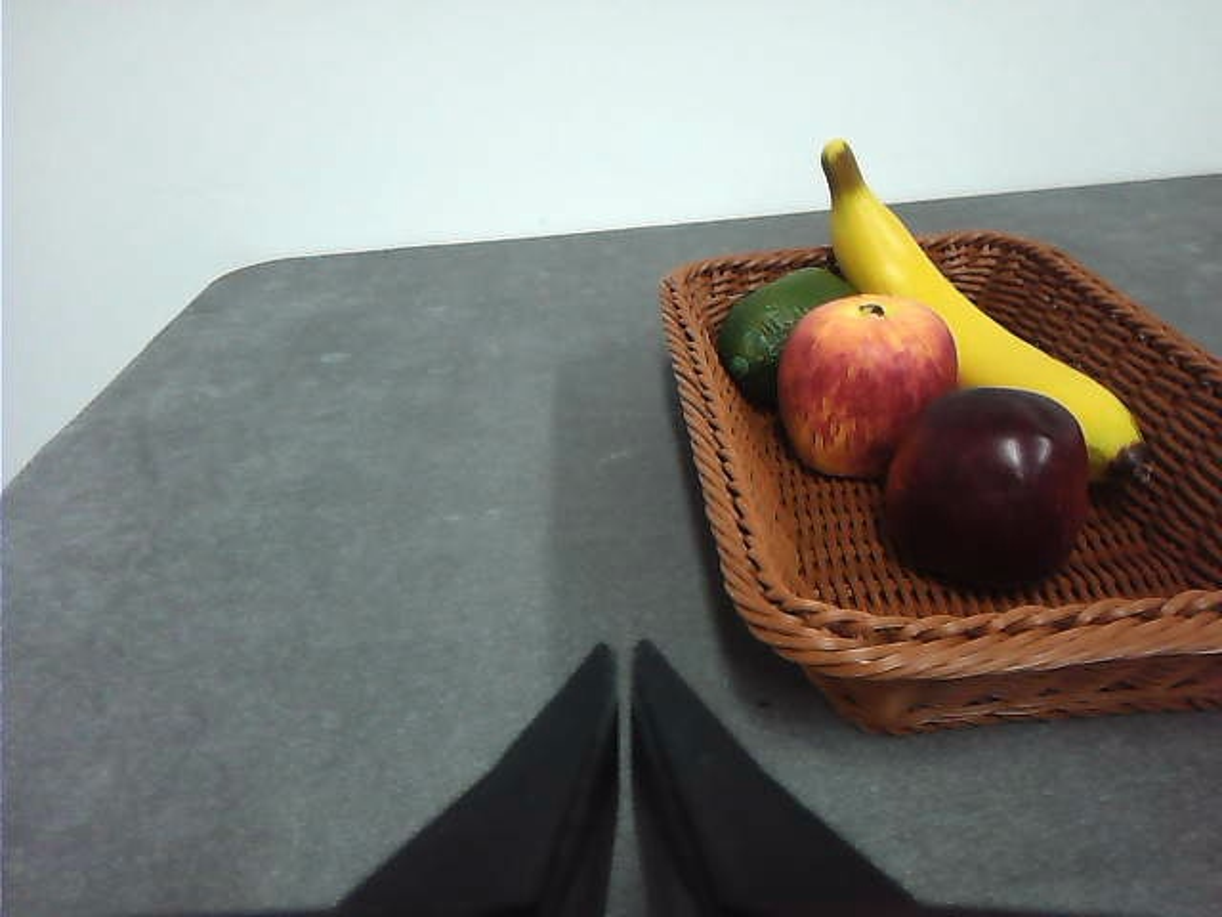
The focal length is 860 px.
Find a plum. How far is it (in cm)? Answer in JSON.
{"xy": [986, 501], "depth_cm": 26.7}
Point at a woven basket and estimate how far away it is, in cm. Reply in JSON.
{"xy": [1117, 635], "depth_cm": 20.5}
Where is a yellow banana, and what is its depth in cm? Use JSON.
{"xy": [881, 258], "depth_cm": 40.0}
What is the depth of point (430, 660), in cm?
29.8
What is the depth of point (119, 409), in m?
0.48
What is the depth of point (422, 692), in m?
0.29
